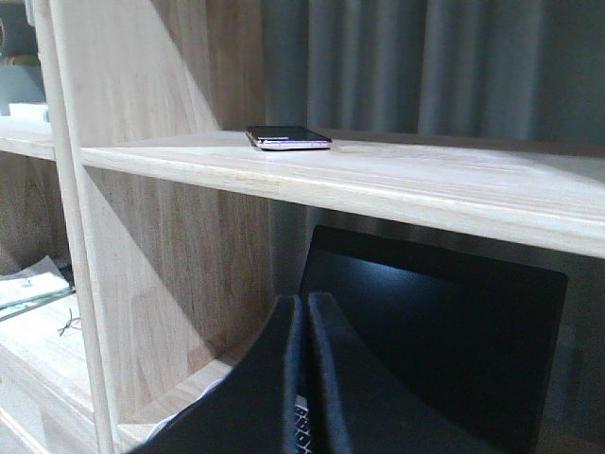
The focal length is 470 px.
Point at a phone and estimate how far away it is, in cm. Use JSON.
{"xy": [267, 137], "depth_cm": 47.7}
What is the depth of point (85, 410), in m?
0.611
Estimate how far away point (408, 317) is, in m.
0.552
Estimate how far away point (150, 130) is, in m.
0.554
